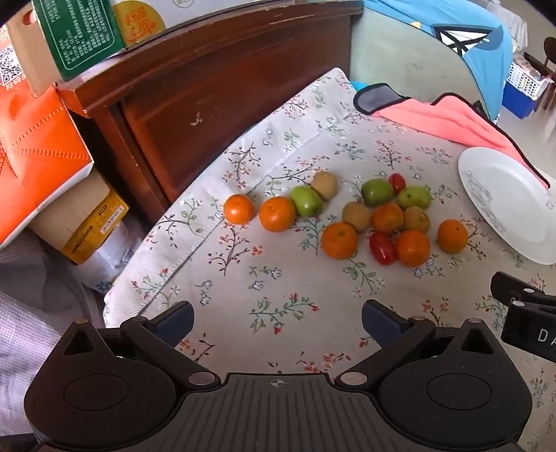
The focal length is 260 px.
**How far are point 313,238 and point 222,113 from each other, in centimetres?**
17.2 cm

**the depth at point 313,238, in centimetres?**
24.2 cm

**Which is closest to the camera between point 258,298 and point 251,163?**
point 258,298

**point 222,113 or point 107,310 nearer to camera**
point 107,310

**In this picture, how far from the camera is point 487,284, in centimetres?**
19.5 cm

**Tell me the distance between the camera and point 245,273. Use centimetres.**
23.1 cm

